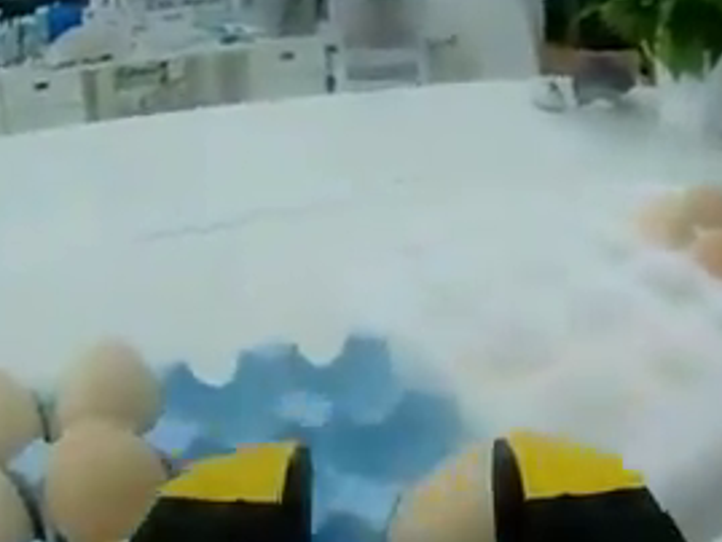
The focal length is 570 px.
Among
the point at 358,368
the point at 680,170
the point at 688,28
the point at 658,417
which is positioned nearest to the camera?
the point at 658,417

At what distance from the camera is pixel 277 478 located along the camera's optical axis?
0.10 m

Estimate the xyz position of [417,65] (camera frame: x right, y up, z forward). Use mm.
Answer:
(295, 1074, 2840)

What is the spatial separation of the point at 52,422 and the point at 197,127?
2.366ft

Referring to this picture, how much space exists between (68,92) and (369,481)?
8.508 feet

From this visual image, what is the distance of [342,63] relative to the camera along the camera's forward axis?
8.815 feet

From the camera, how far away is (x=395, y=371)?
0.23 meters

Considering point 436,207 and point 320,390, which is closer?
point 320,390

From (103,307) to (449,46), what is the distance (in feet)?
10.01

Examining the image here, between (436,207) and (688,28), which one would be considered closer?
(436,207)

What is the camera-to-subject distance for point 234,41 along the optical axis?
2.89 meters

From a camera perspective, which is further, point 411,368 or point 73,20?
point 73,20

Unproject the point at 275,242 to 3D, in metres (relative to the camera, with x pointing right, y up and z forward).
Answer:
(-0.064, 0.020, 0.424)

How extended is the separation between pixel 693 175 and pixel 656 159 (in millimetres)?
68

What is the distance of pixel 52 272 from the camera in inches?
14.89

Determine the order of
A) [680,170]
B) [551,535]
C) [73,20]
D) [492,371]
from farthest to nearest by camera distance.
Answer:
[73,20] > [680,170] > [492,371] > [551,535]

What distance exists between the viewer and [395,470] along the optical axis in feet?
0.62

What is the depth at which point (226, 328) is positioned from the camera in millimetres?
314

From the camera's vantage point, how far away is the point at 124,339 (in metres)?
0.30

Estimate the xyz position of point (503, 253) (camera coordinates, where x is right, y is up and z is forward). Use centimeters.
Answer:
(8.1, 0.9, 31.7)

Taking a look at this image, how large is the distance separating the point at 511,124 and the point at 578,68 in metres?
0.26

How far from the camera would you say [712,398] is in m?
0.18

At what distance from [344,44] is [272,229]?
2598 millimetres
